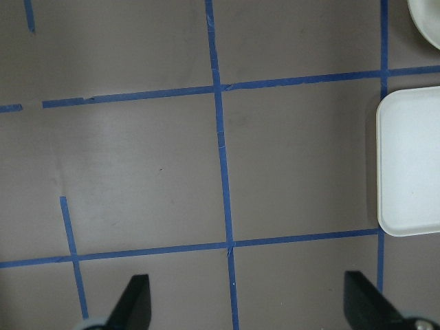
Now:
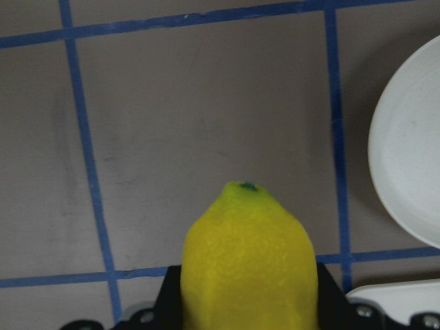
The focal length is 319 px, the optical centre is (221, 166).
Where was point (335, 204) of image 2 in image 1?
[378, 31]
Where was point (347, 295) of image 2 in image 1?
[384, 100]
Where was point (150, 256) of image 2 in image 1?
[246, 72]
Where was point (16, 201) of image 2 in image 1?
[150, 29]
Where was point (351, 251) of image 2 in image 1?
[388, 67]
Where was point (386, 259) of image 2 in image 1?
[411, 74]
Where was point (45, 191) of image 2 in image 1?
[172, 20]
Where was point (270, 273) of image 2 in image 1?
out of view
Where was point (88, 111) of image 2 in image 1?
out of view
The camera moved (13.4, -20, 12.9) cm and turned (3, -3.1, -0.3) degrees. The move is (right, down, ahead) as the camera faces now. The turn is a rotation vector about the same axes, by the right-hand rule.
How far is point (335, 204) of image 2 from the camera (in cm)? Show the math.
In image 1: (378, 31)
Lens distortion: small
Without the rotation = (378, 31) rotated by (-3, 3.1, 0.3) degrees = (397, 48)
Disparity in y = 48 - 204 = -156 px
Pixels from centre = 48 - 166 = -118 px
Depth = (focal length * move down - pixels from centre * move ahead) / disparity = (319 * (-20) - (-118) * 12.9) / (-156) = (-6380 - (-1522.2)) / (-156) = -4857.8 / (-156) = 31.1 cm
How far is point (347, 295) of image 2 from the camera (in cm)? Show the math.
In image 1: (384, 100)
Lens distortion: small
Without the rotation = (384, 100) rotated by (-3, 3.1, 0.3) degrees = (405, 116)
Disparity in y = 116 - 295 = -179 px
Pixels from centre = 116 - 166 = -50 px
Depth = (focal length * move down - pixels from centre * move ahead) / disparity = (319 * (-20) - (-50) * 12.9) / (-179) = (-6380 - (-645)) / (-179) = -5735 / (-179) = 32.0 cm
